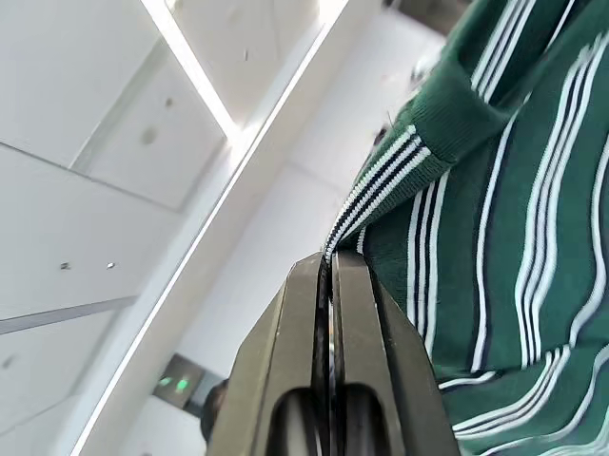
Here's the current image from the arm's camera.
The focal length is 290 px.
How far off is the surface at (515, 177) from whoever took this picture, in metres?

Roughly 0.105 metres from the viewpoint.

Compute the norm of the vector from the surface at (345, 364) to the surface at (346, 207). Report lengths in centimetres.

roughly 4.8 centimetres

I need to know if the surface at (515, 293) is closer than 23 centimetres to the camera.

Yes.

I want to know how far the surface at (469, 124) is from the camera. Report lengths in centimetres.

It's 8.3 centimetres away.

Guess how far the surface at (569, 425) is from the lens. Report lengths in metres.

0.122 metres or so.

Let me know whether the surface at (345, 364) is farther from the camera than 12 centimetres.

No.

